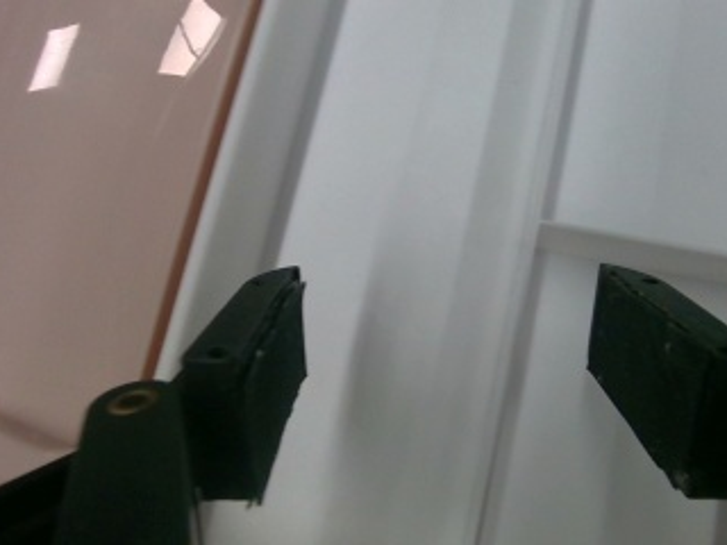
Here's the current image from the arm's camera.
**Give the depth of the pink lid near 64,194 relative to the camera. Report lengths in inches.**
Around 7.3 in

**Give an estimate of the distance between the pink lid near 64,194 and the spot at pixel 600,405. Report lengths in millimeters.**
Around 198 mm

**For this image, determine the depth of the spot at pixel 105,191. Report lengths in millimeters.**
Around 180 mm

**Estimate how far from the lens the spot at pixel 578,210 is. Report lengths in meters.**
Around 0.157 m

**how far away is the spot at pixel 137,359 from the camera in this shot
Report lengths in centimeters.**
Around 16.5 cm

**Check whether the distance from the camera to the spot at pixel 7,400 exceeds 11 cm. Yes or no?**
Yes

